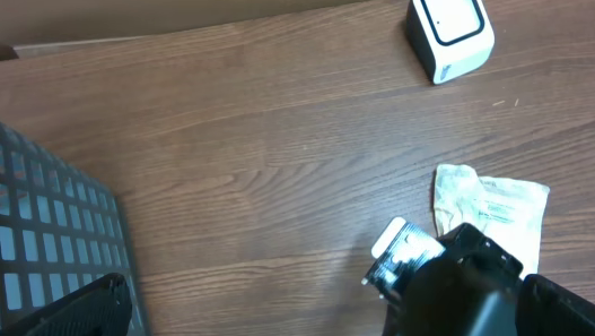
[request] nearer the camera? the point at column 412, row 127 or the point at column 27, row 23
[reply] The point at column 412, row 127
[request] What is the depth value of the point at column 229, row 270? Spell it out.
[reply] Fifty centimetres
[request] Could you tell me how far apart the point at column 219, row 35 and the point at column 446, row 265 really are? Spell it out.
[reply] Fifty-one centimetres
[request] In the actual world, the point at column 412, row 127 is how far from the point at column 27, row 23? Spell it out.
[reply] Sixty-four centimetres
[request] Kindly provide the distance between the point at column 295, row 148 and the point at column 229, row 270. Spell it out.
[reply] Nineteen centimetres
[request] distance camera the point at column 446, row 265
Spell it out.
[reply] Twenty-two centimetres
